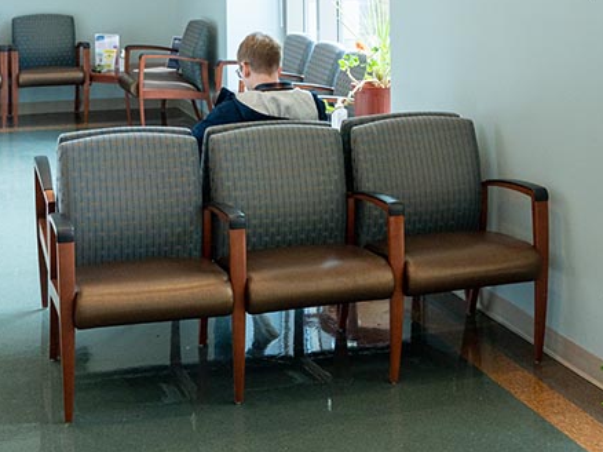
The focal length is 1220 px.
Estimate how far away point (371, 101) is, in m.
6.547
